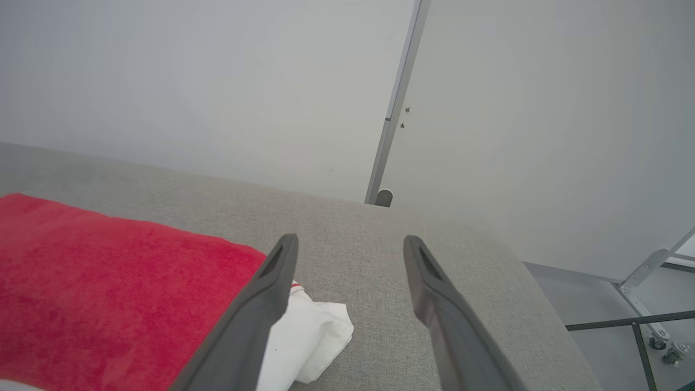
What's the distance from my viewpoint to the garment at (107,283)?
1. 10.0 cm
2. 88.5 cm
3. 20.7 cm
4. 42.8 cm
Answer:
3.
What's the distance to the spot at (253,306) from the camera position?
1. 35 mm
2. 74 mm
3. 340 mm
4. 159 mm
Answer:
2.
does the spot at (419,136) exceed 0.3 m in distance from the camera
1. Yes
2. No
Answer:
1.
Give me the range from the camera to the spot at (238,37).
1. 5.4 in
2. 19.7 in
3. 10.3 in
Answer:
2.
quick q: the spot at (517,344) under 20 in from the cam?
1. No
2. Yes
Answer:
2.
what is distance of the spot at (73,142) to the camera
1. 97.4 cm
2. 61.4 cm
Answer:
2.
